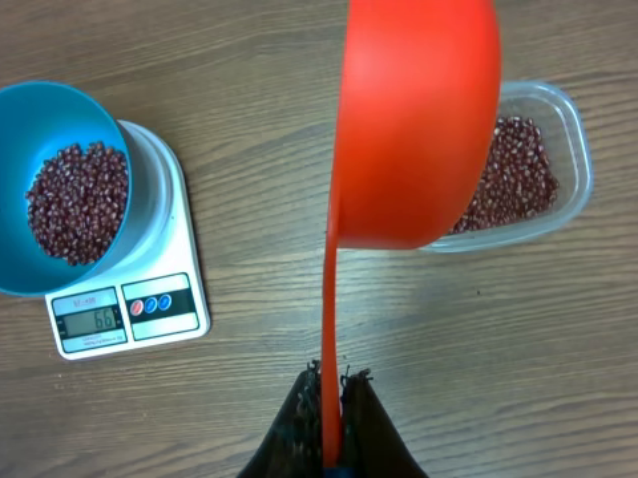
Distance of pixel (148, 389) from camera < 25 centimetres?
No
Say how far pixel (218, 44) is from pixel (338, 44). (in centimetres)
12.1
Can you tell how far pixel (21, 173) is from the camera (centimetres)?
40.3
